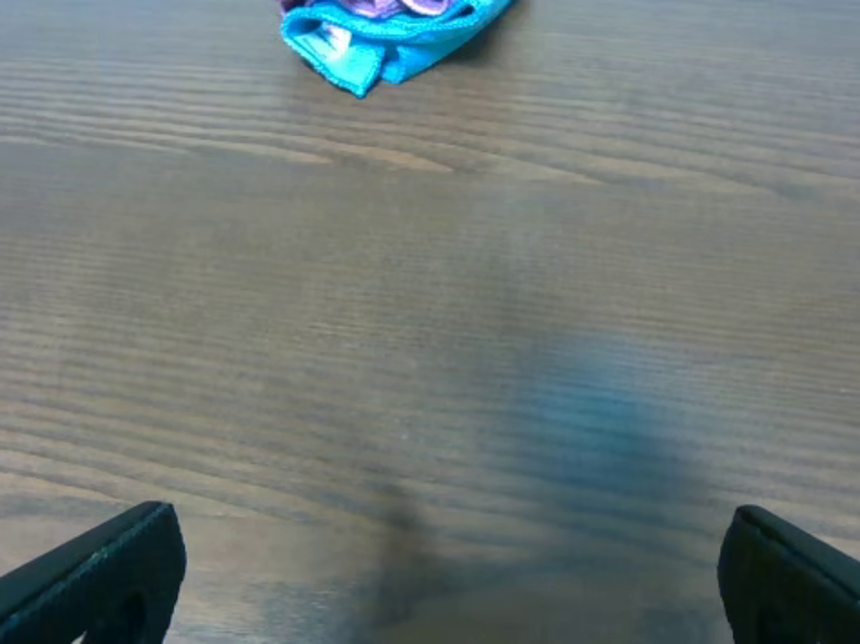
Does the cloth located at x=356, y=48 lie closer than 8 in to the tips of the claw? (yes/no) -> no
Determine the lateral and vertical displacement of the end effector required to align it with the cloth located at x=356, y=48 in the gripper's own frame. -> 2.0 in to the left, then 2.7 in up
